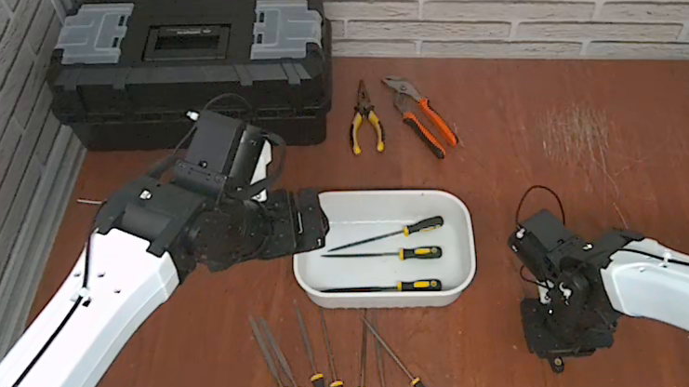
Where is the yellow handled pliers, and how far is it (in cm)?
(363, 109), 114.4 cm
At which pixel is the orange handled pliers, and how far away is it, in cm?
(409, 103), 116.0 cm
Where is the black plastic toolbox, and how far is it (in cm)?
(264, 59), 100.1 cm
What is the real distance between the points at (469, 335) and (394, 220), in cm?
19.9
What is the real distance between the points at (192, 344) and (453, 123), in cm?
53.4
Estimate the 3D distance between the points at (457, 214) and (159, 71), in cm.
47.8
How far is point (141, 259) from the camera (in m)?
0.50
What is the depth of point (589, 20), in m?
1.21
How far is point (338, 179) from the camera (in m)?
1.07
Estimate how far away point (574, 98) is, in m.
1.18
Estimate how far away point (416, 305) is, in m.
0.92
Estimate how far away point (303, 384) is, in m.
0.86
